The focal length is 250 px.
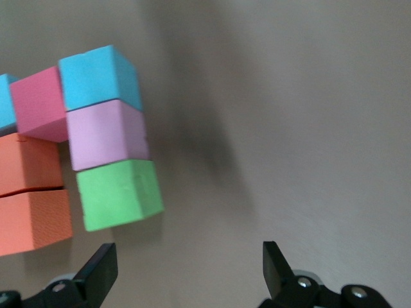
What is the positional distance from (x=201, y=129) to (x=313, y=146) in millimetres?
125

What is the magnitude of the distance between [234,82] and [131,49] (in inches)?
5.56

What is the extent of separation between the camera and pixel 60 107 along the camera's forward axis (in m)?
0.26

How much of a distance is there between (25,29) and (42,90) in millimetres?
162

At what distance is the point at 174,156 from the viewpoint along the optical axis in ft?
0.96

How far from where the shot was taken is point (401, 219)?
9.77 inches

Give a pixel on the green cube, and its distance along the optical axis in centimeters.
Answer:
[118, 196], 23.6 centimeters

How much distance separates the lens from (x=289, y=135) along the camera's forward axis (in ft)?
0.90

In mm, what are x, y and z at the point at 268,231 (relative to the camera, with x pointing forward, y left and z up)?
(268, -66, -83)

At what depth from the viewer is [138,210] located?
23.3 centimetres

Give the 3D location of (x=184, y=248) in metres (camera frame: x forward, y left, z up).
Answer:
(0.281, 0.025, -0.106)

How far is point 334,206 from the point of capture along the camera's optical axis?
0.852 feet

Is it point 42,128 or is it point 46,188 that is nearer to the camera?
point 42,128

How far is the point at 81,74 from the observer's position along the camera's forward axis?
0.846 feet

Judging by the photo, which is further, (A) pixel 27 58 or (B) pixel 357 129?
(A) pixel 27 58

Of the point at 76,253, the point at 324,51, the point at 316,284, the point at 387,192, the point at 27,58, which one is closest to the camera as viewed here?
the point at 316,284

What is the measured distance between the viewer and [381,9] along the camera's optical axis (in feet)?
0.89

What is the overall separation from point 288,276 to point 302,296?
0.057ft
